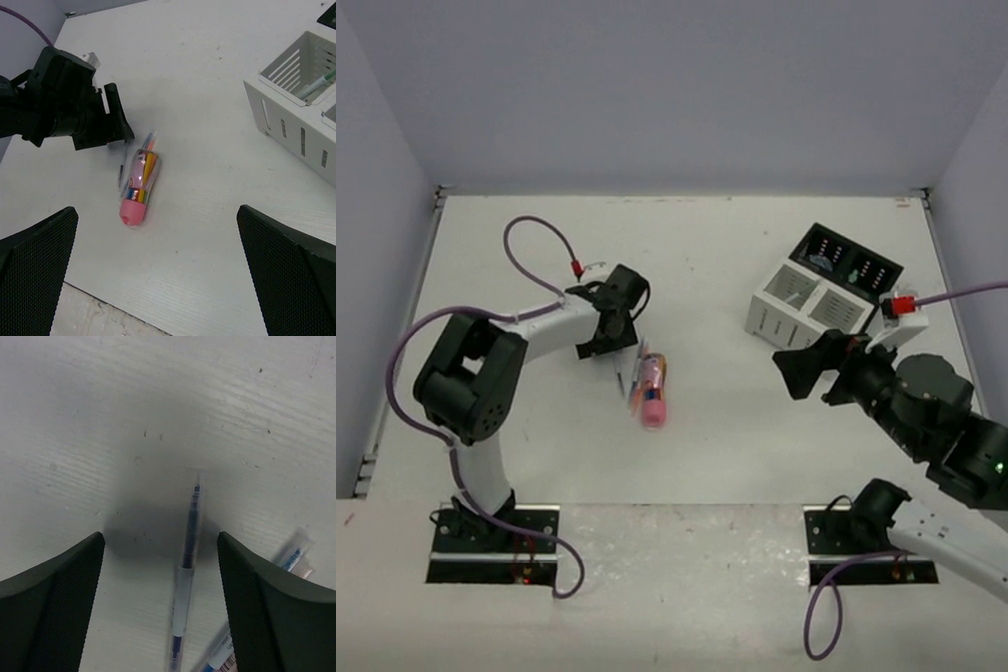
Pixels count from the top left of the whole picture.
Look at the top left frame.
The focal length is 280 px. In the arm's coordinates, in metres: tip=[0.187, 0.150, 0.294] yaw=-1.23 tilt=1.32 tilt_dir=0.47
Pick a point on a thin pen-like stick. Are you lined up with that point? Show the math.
Thin pen-like stick: at (332, 74)
Going straight down, the gripper lands at: (255, 257)
Offset right in the image ≈ 0.130 m
Offset up in the image ≈ 0.181 m
Image right, in the arm's axes = (cos(yaw), sin(yaw)) = (cos(-1.23), sin(-1.23)) = (0.334, -0.942)
Image up, in the arm's axes = (-sin(yaw), cos(yaw)) = (0.942, 0.334)
Move = offset right * image right + offset up * image up = 0.130 * (0.334, -0.942) + 0.181 * (0.942, 0.334) = (0.214, -0.062) m
Target = tip + move = (0.187, 0.150) + (0.214, -0.062) = (0.401, 0.088) m
Distance to move = sqrt(0.214^2 + (-0.062)^2) = 0.223 m
Lined up (within 0.02 m)? 0.223 >= 0.02, so no
